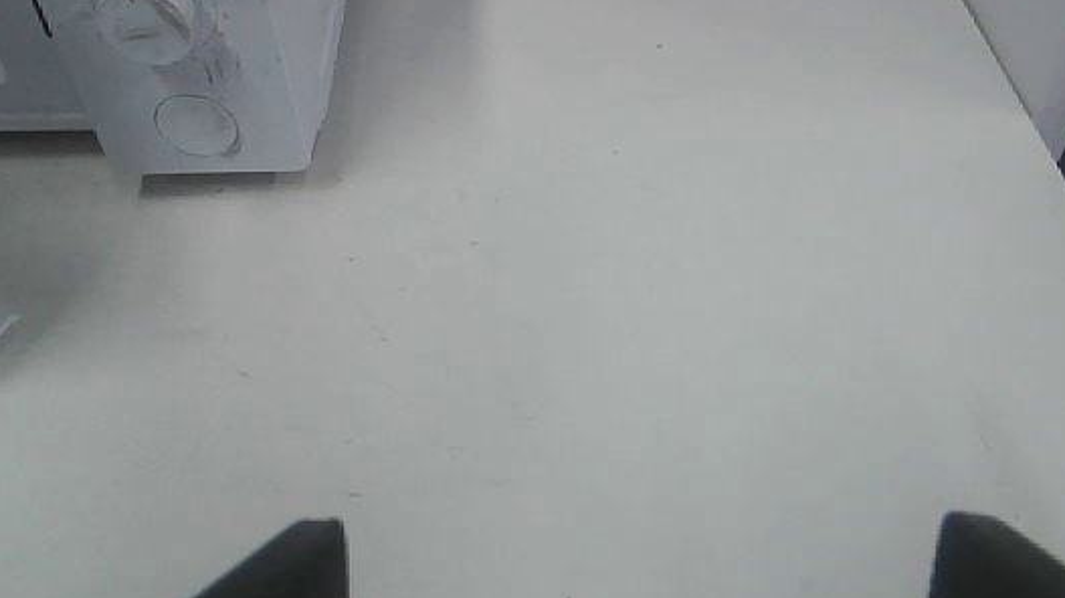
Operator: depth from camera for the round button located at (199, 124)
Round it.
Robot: 47 cm
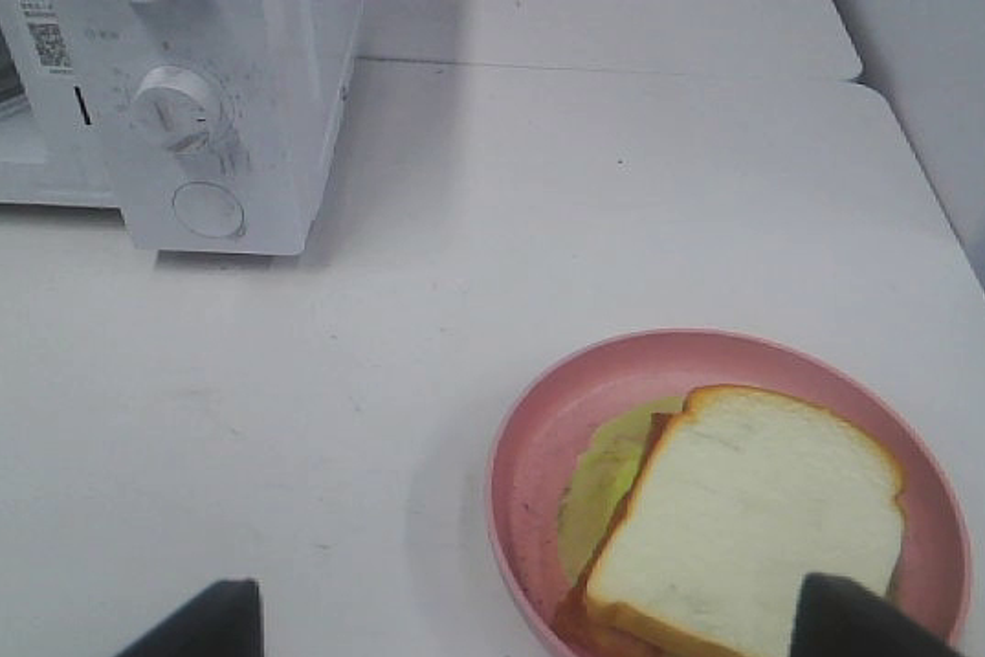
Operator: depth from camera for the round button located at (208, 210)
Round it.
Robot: 49 cm
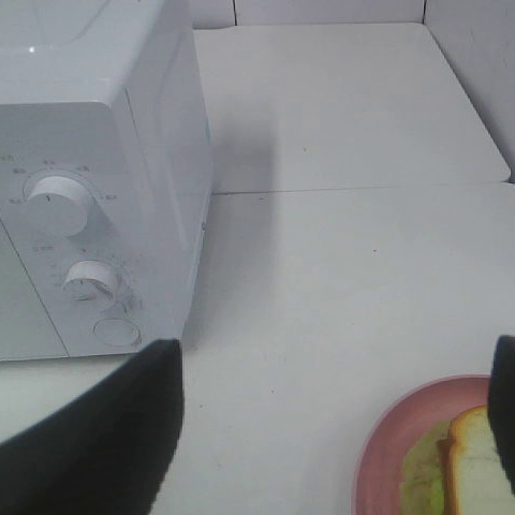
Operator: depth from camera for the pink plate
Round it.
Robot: 42 cm
